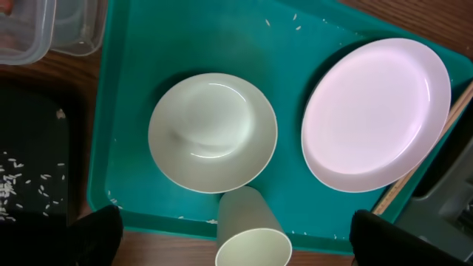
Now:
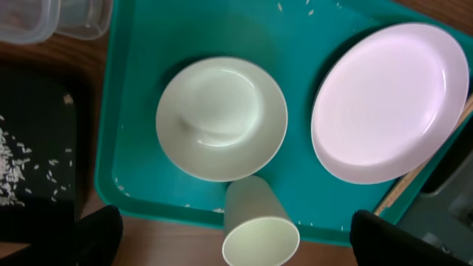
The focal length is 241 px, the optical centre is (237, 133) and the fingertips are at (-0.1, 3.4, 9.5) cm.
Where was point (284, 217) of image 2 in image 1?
[276, 228]
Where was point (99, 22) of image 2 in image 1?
[92, 39]
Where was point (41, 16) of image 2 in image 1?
[35, 38]
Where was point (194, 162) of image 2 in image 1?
[186, 174]
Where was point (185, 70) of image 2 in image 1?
[177, 85]
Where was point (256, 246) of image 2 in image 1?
[248, 257]
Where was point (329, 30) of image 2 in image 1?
[316, 44]
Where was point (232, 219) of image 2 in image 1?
[225, 231]
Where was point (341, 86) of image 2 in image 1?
[330, 98]
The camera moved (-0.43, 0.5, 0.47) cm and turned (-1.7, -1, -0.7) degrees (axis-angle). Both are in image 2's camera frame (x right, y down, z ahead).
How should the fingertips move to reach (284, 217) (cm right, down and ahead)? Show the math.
Same point in image 1: (276, 228)
Lens distortion: small
Corrected for the turn = (276, 228) rotated by (1.7, 1, 0.7) degrees = (279, 221)
Disparity in x = 279 - 284 = -5 px, too small to triangulate
Depth: about 22.9 cm
Right of the camera = (x - centre x) * depth / focal length = (284 - 237) * 22.9 / 241 = 4.5 cm
Down from the camera = (y - centre y) * depth / focal length = (217 - 133) * 22.9 / 241 = 8.0 cm
From the fingertips = (right, down, depth) - fingertips = (4.5, 8.0, 22.9) - (-0.1, 3.4, 9.5) = (4.6, 4.6, 13.4) cm
Would the fingertips close on that exact spot? no
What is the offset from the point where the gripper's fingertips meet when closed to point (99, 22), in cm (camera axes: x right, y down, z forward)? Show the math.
Same point in image 1: (92, 39)
Lens distortion: small
Corrected for the turn = (92, 39) rotated by (1.7, 1, 0.7) degrees = (97, 30)
Disparity in y = 30 - 22 = 8 px, too small to triangulate
Depth: about 21.2 cm
Right of the camera: about -12.3 cm
Down from the camera: about -9.9 cm
From the fingertips = (right, down, depth) - fingertips = (-12.3, -9.9, 21.2) - (-0.1, 3.4, 9.5) = (-12.2, -13.3, 11.7) cm
Would the fingertips close on that exact spot? no
